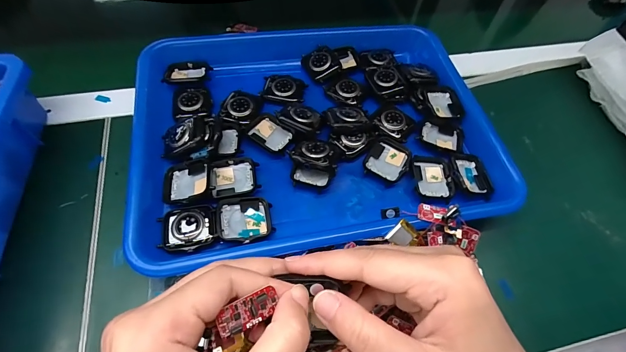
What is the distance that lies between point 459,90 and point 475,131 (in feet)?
0.17

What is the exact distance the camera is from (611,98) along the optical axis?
35.8 centimetres

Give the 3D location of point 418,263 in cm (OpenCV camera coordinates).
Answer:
(4.8, 4.0, 14.4)

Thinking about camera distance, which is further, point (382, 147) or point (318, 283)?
point (382, 147)

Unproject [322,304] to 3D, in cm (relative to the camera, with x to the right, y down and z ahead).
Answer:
(0.5, 6.2, 15.4)

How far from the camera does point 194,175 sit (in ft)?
0.90

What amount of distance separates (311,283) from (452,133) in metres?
0.24

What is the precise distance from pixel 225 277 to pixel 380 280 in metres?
0.07

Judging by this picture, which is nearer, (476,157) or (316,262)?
(316,262)

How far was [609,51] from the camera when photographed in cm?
36.2

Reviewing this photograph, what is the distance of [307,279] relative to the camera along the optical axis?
160 millimetres

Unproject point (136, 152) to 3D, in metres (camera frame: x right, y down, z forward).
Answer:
(-0.145, -0.019, 0.260)

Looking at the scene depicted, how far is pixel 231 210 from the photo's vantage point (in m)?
0.26

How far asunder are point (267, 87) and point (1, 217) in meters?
0.25

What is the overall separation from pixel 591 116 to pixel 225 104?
434 millimetres

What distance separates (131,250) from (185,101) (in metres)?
0.15

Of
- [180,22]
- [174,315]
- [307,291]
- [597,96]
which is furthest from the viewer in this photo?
[180,22]

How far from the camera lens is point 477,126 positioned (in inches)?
12.31

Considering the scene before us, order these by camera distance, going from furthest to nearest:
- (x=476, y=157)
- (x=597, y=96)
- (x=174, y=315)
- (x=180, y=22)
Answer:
(x=180, y=22) → (x=597, y=96) → (x=476, y=157) → (x=174, y=315)

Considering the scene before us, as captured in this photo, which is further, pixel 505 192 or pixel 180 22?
pixel 180 22

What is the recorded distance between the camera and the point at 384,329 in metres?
0.14

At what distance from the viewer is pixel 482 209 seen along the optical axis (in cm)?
27.7

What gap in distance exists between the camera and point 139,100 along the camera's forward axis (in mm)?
289
